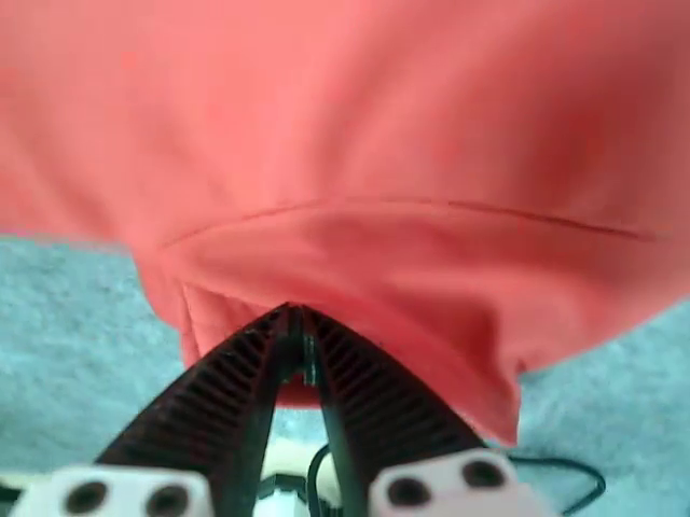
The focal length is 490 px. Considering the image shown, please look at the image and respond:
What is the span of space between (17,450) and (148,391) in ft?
0.267

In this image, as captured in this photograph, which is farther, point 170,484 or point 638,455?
point 638,455

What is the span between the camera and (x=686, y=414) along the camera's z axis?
0.600ft

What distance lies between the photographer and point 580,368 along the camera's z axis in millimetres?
164

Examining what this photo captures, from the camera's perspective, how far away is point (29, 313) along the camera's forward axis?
0.489ft

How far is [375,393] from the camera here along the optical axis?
0.098 meters

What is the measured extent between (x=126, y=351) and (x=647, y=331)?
0.165 meters

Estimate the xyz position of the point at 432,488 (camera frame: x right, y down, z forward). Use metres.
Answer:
(0.014, 0.035, 0.074)

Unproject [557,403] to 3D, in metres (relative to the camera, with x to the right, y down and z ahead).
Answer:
(0.079, 0.054, 0.178)

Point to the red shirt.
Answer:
(356,140)

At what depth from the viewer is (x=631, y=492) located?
0.755 feet

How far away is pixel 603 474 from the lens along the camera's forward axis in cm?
21.6

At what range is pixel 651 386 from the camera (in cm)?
17.0

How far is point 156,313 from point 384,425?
87mm

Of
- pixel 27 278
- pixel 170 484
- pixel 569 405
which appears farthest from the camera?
pixel 569 405

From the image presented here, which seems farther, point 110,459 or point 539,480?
point 539,480

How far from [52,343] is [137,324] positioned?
0.031m

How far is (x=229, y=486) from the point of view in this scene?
0.080 metres
